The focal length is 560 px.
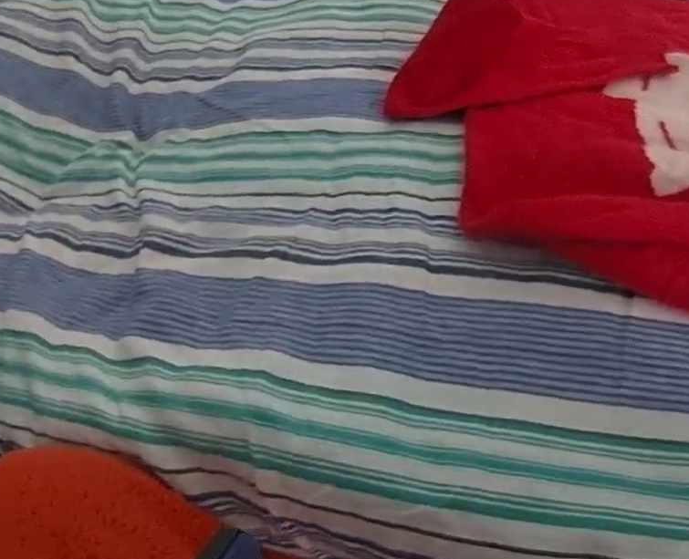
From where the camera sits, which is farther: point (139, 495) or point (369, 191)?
point (369, 191)

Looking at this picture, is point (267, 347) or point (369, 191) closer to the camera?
point (267, 347)

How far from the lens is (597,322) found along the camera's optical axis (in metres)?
0.269

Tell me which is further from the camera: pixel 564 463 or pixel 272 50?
pixel 272 50

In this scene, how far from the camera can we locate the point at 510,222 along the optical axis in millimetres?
309

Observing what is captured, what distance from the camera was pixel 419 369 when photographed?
0.913 ft

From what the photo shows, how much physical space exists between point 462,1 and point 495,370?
0.969 feet

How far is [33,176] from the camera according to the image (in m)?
0.463

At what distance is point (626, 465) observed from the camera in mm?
224

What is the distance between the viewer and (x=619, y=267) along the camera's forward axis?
0.278 metres

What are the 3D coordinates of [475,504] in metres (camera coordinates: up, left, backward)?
(-0.101, -0.056, -0.230)

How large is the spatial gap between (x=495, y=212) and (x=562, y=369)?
104 millimetres

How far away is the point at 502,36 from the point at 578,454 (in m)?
0.316

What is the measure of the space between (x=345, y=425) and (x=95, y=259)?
0.240m

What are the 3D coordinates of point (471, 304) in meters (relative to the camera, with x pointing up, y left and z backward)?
(-0.013, -0.068, -0.295)

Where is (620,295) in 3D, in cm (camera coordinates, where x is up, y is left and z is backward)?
(-0.6, -14.8, -27.5)

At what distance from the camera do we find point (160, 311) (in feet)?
1.109

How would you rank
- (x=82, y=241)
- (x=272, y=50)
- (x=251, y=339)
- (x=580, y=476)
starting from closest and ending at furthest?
1. (x=580, y=476)
2. (x=251, y=339)
3. (x=82, y=241)
4. (x=272, y=50)

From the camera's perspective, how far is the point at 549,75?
1.291ft

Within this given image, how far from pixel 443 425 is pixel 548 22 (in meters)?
0.372

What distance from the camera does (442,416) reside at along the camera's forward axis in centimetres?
26.0

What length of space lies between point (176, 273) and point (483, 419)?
0.714 feet

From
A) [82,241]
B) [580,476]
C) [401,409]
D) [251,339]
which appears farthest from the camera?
[82,241]
